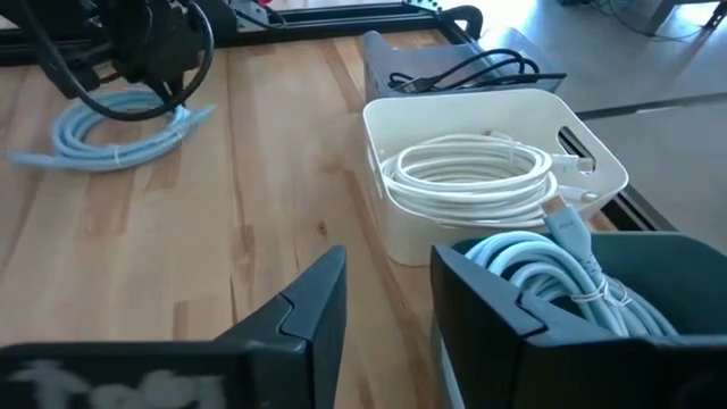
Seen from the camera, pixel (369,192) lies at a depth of 37 cm.
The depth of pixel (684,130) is 202 cm.
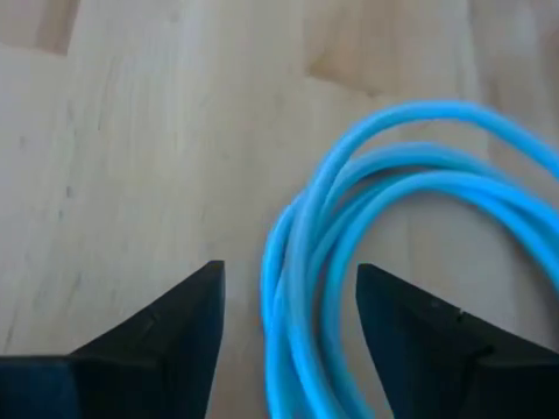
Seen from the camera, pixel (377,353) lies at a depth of 9 cm.
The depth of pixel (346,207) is 14 cm.
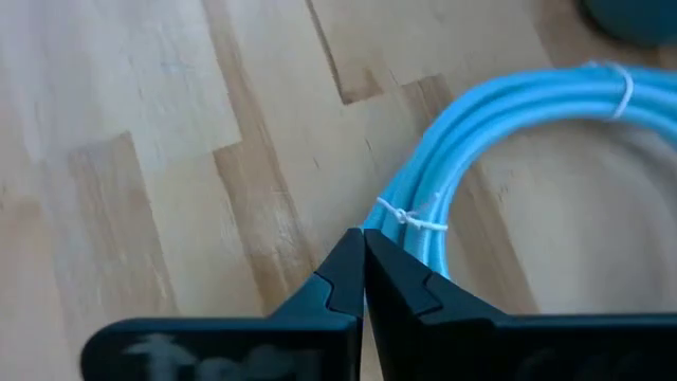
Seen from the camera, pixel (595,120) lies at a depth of 13 cm.
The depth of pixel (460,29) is 14 cm.
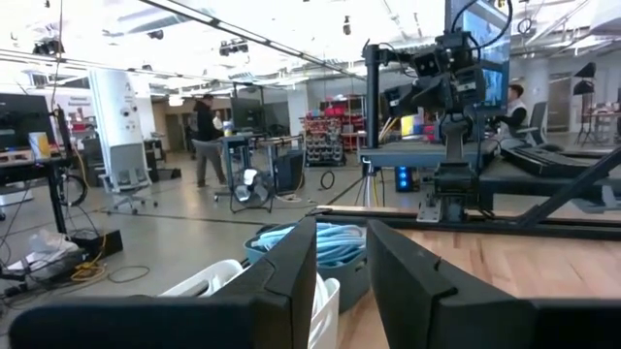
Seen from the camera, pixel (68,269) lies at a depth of 273 cm.
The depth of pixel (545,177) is 73 cm.
